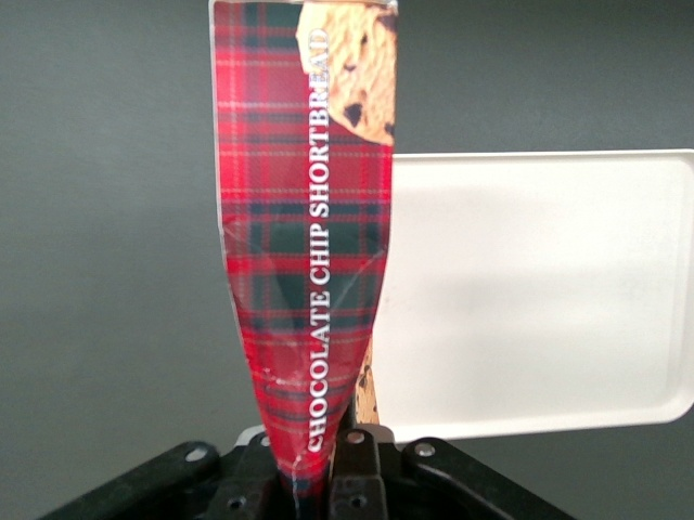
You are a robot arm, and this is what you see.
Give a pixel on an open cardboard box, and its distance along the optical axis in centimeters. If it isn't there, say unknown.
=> unknown
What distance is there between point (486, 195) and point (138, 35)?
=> Roughly 33.0 cm in a straight line.
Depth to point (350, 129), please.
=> About 9.8 cm.
